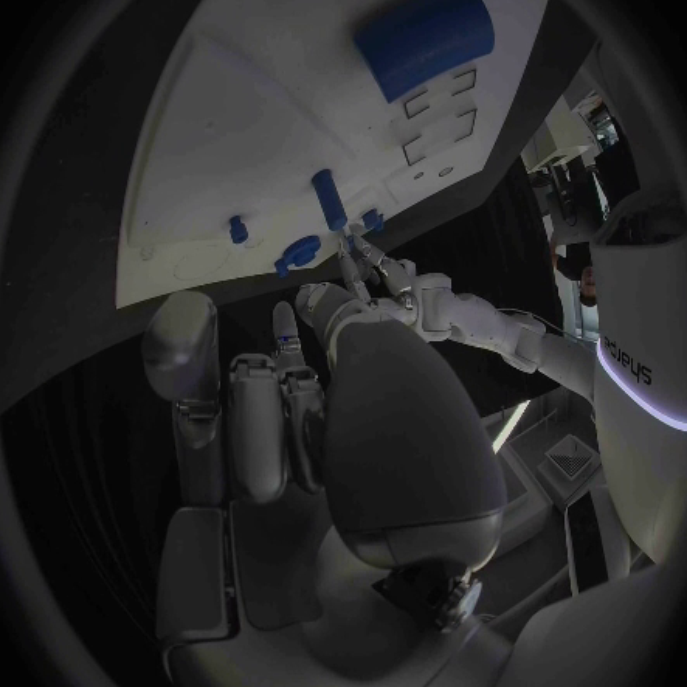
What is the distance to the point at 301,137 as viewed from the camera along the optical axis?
0.099 metres

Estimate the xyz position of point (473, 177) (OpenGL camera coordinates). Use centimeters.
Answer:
(24.4, 24.9, -30.3)

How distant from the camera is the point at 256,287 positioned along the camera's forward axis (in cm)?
40.3

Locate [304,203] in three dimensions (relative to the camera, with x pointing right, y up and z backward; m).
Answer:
(-0.035, 0.104, -0.177)

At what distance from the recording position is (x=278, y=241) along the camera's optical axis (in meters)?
0.242

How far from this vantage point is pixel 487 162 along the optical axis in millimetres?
246

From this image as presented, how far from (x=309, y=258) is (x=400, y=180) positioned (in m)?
0.160

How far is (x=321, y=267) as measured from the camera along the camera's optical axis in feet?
1.741

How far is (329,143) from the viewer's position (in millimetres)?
114

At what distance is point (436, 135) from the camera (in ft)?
0.427

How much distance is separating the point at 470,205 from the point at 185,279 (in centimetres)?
71.6

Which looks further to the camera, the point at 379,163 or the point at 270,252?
the point at 270,252

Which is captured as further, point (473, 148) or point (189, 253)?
point (473, 148)

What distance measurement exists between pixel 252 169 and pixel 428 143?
0.140 metres

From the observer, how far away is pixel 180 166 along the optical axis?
69 mm

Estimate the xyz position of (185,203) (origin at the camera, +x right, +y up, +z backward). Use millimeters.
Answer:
(-93, 68, -92)

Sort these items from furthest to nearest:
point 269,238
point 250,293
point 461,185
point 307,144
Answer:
point 250,293 → point 461,185 → point 269,238 → point 307,144

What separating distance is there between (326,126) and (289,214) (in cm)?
8.5

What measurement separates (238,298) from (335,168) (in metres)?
0.336

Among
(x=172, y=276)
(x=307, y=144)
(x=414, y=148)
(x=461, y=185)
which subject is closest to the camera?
(x=307, y=144)

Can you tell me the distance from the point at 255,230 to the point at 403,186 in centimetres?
19.2

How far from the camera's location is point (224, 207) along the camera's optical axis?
0.117m

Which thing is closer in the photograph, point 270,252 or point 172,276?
point 172,276
